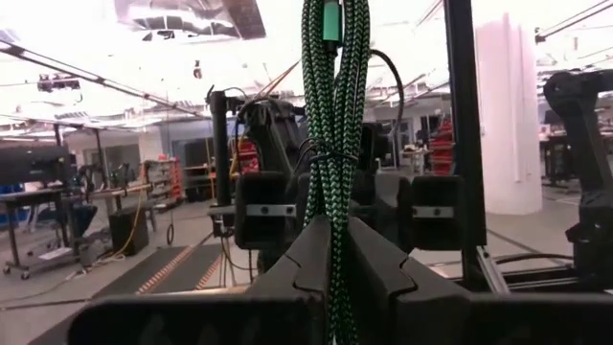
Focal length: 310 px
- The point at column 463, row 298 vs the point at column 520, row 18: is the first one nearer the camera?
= Yes.
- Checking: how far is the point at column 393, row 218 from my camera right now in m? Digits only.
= 0.24
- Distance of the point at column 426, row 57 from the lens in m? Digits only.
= 4.62
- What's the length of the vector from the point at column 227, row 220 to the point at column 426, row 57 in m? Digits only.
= 4.56
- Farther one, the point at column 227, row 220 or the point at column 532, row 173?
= point at column 532, row 173
